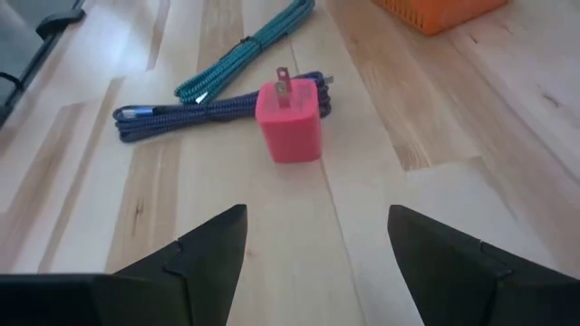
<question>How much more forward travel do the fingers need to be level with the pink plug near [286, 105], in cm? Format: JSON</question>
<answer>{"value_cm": 6.7}</answer>
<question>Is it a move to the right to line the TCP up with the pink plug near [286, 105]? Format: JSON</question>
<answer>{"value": false}</answer>
